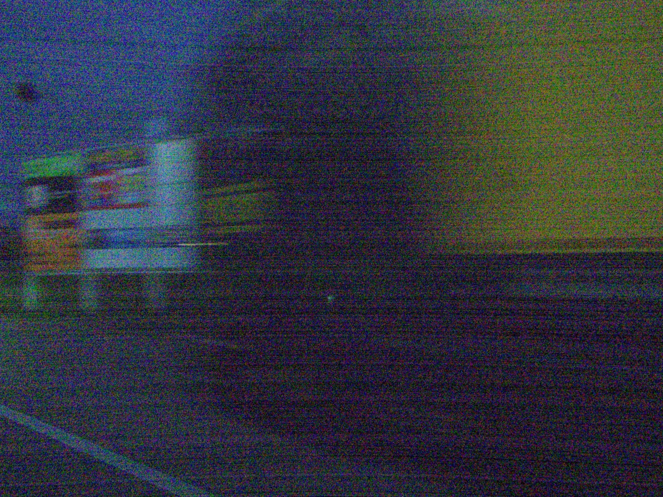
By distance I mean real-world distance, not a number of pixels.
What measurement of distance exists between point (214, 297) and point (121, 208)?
7.09 meters

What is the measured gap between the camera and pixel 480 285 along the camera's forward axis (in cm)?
238

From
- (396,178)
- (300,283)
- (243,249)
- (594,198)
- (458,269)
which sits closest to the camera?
(594,198)

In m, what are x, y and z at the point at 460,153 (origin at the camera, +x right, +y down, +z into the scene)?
(0.78, -0.55, 2.45)

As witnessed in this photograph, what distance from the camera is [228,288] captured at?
3664mm

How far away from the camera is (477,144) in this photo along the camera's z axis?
2.41 metres

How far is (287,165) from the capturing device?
3.22 meters

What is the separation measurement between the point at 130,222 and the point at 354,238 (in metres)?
8.18

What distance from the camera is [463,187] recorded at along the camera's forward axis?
7.95 feet

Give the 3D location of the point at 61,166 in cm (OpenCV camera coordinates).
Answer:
(-674, -196, 1024)

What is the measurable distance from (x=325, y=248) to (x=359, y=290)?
1.35ft

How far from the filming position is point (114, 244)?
9628 millimetres

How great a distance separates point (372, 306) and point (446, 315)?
1.03 metres

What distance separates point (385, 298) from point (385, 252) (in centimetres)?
31

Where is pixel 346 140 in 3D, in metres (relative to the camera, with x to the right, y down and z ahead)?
(0.11, -0.74, 2.92)

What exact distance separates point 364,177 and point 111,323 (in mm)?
7275

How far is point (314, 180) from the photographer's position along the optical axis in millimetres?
3060

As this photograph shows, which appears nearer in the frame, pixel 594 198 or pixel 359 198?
pixel 594 198

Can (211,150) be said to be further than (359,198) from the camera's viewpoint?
Yes

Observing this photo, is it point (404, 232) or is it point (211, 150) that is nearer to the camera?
point (404, 232)

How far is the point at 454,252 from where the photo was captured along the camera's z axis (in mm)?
2615

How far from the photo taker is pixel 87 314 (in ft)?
28.0

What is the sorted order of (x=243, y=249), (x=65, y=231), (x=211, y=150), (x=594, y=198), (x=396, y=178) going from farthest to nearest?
(x=65, y=231), (x=211, y=150), (x=243, y=249), (x=396, y=178), (x=594, y=198)
